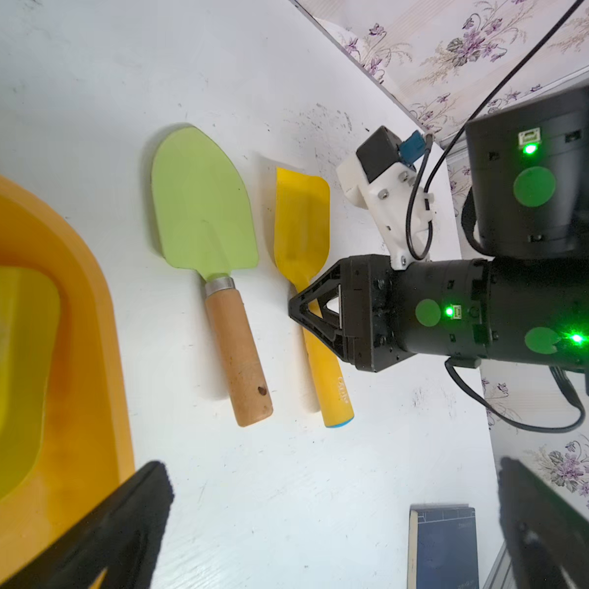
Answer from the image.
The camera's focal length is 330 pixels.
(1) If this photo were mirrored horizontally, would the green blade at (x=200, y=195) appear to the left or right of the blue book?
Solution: Right.
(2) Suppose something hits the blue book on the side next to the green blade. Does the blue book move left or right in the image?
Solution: Right.
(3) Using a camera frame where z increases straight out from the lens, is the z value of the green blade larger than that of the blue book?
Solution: No.
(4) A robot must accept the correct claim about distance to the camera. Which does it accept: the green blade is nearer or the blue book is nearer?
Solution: The green blade is nearer.
